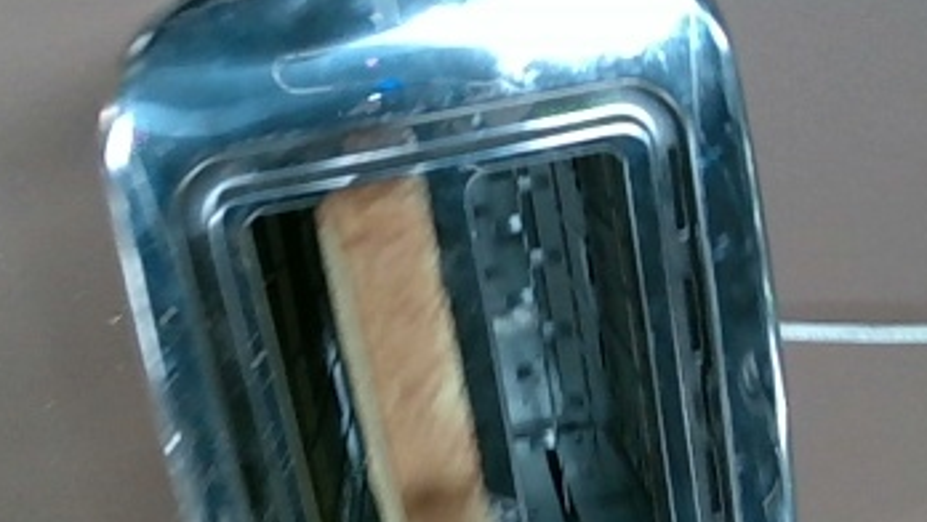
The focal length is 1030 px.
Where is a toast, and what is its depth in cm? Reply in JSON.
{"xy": [422, 459], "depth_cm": 24.0}
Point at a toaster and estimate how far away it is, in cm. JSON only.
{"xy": [725, 222], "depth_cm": 24.3}
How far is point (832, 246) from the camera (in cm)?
43.0
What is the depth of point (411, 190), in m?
0.231
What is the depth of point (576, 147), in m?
0.237
